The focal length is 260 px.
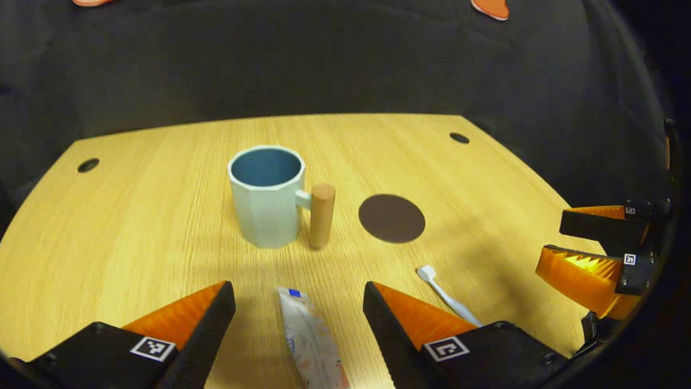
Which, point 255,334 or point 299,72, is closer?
point 255,334

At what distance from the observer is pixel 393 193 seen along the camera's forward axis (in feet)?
1.093

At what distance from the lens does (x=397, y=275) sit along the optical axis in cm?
23.5

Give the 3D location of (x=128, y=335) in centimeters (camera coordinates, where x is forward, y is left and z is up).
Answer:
(5.4, 7.5, -6.5)

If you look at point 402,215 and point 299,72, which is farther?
point 299,72

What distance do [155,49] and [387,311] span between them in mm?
569

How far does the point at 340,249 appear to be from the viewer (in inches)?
9.94

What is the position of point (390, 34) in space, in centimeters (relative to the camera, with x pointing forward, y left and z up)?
(41.9, -11.2, 36.4)

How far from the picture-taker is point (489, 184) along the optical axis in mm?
377

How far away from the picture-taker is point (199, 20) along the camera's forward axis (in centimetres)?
30.2

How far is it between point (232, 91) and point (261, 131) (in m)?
0.127

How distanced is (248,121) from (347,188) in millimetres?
278

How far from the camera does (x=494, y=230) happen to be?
29.9cm

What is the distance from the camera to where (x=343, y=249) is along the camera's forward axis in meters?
0.254

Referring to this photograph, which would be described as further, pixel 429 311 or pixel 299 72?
pixel 299 72

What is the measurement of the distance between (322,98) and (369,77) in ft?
0.385

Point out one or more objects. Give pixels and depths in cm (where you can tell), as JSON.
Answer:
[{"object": "toothpaste", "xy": [313, 353]}, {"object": "cup", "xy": [265, 196]}, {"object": "dark round coaster", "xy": [392, 218], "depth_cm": 29.6}, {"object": "desktop", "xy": [143, 204], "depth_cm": 24.8}]

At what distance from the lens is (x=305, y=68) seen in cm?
44.6
